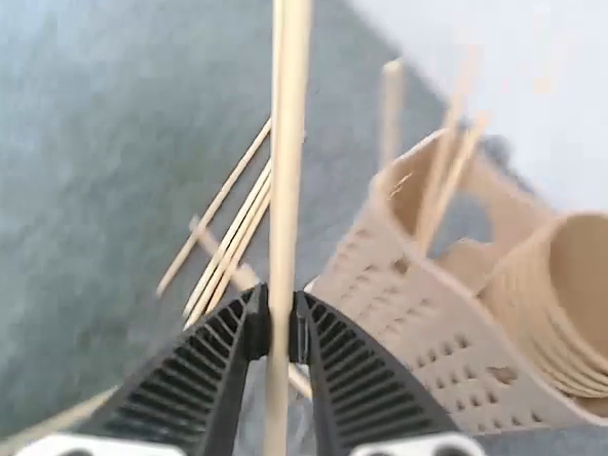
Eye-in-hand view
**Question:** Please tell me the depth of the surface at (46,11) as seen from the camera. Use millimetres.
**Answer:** 436

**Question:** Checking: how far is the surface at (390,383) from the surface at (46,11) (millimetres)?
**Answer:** 489

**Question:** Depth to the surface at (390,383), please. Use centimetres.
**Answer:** 9.1

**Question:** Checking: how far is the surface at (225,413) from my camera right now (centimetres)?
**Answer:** 9.2

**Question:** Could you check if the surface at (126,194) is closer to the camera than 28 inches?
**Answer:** yep

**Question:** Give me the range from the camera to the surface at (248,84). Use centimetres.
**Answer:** 44.8

